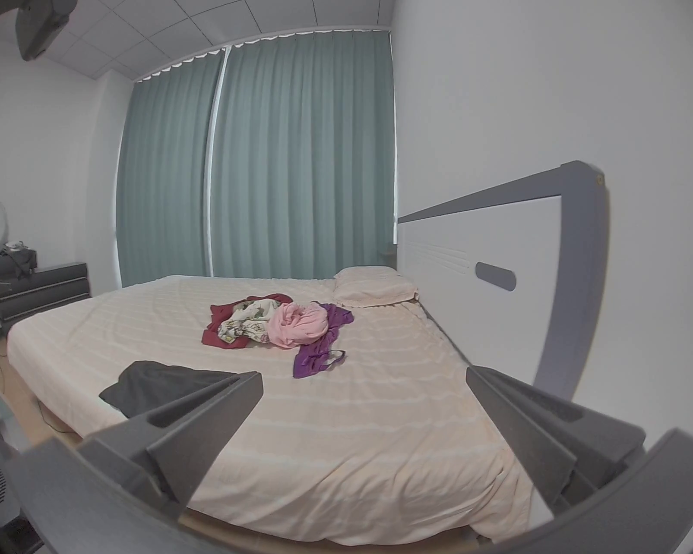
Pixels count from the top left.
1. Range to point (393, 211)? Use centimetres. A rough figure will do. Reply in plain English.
The distance between the lens and point (393, 211) is 190 cm.
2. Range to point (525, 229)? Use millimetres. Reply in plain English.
The camera sees point (525, 229) at a depth of 309 mm.
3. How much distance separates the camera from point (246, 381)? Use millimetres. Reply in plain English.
Relative to the camera, point (246, 381) sits at a depth of 85 mm.
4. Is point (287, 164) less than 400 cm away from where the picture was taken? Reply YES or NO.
YES
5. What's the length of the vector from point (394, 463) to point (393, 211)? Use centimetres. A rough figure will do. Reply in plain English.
distance from point (394, 463) to point (393, 211) is roughly 187 cm
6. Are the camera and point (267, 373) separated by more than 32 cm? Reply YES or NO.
YES
